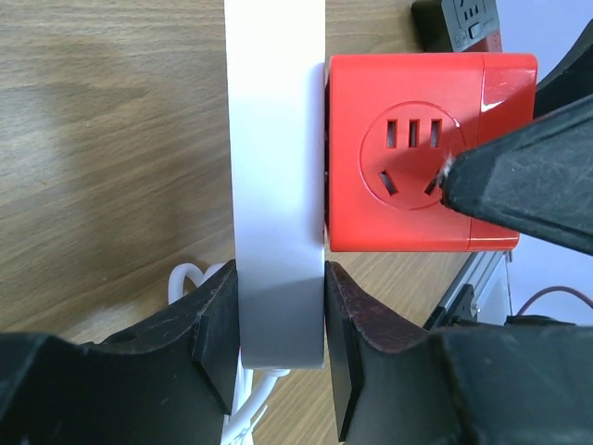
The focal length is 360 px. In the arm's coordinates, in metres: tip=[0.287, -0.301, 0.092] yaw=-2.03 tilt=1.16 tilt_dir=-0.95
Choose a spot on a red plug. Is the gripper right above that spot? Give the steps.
Red plug: at (406, 111)
Where the gripper would land: (187, 262)
Error right in the image: about -0.015 m, ignoring height (the point only appears right of the landing spot because of the viewpoint)
Error up in the image: about 0.045 m
Image right, in the arm's axes = (cos(yaw), sin(yaw)) = (cos(-2.03), sin(-2.03)) = (-0.443, -0.896)
Image up, in the arm's axes = (-sin(yaw), cos(yaw)) = (0.896, -0.443)
Move = error right * image right + error up * image up = -0.015 * (-0.443, -0.896) + 0.045 * (0.896, -0.443) = (0.047, -0.006) m
New position = tip + move = (0.287, -0.301) + (0.047, -0.006) = (0.334, -0.307) m
Distance to move = sqrt(0.047^2 + (-0.006)^2) = 0.047 m
Lined up (within 0.02 m)? 0.047 >= 0.02, so no
